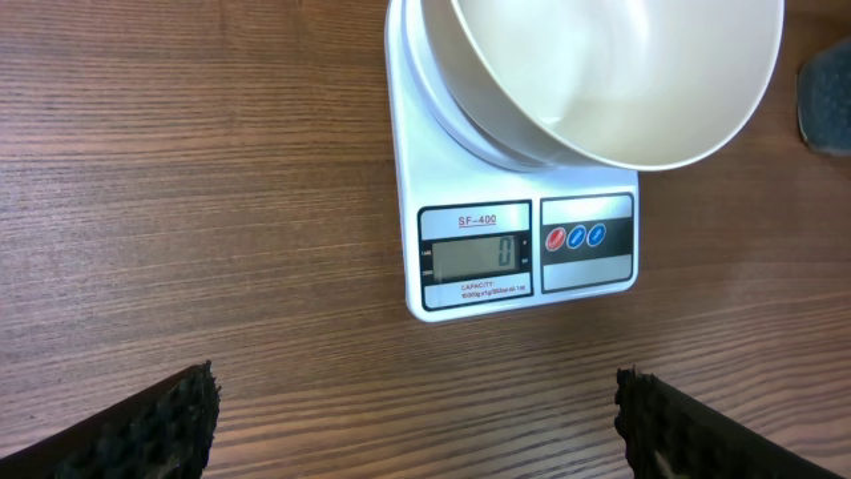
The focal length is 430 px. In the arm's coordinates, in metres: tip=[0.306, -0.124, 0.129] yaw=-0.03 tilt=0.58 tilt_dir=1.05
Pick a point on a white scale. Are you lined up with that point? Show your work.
White scale: pixel (521, 234)
Where the gripper would land: (345, 314)
Error right in the image ≈ 0.095 m
Error up in the image ≈ 0.045 m
Image right, in the arm's axes = (cos(yaw), sin(yaw)) = (cos(-0.03), sin(-0.03)) = (1.000, -0.030)
Image up, in the arm's axes = (-sin(yaw), cos(yaw)) = (0.030, 1.000)
Move = error right * image right + error up * image up = 0.095 * (1.000, -0.030) + 0.045 * (0.030, 1.000) = (0.096, 0.042) m
Target = tip + move = (0.306, -0.124) + (0.096, 0.042) = (0.402, -0.082) m
Distance to move = sqrt(0.096^2 + 0.042^2) = 0.105 m
Lined up (within 0.02 m)? 0.105 >= 0.02, so no
